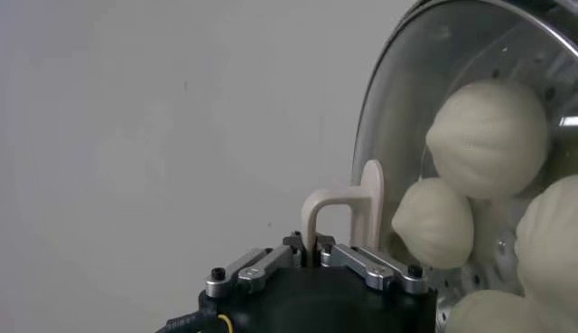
Looking at the point at [121, 251] and the steamed baozi seen at [488, 137], what sits nearer the lens is the steamed baozi seen at [488, 137].
The extra depth of the point at [81, 230] over the point at [531, 280] is 36.1 centimetres.
The steamed baozi seen at [488, 137] and the point at [257, 285] sit about 15.3 centimetres from each other.
The point at [531, 280] and the point at [74, 22] are 61.4 centimetres apart.
The distance of the point at [121, 251] from the point at [81, 230] is about 7.3 centimetres.
Looking at the point at [227, 183] and the point at [257, 285], the camera sits closer to the point at [257, 285].
